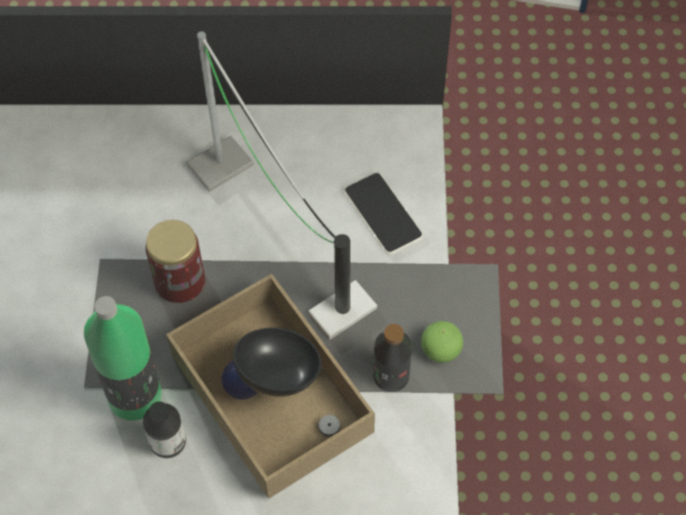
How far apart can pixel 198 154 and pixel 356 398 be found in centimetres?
56.8

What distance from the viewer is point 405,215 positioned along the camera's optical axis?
2.397 metres

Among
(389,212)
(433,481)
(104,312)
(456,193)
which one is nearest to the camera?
(104,312)

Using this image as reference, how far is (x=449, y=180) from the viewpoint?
342.0 cm

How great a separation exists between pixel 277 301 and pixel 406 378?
0.848 ft

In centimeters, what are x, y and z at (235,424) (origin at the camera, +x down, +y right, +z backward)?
(26.7, -17.2, -220.6)

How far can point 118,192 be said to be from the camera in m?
2.434

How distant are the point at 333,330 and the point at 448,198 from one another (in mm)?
1180

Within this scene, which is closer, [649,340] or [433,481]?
[433,481]

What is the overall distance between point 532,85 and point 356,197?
128.7cm

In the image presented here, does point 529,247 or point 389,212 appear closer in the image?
point 389,212

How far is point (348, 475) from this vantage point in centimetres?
216.7

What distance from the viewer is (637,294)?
128.21 inches

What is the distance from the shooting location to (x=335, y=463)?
217.8 centimetres

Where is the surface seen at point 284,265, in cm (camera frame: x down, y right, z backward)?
(1.4, -10.0, -235.6)

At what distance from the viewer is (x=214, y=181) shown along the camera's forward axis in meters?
2.424

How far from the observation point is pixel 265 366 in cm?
219.4
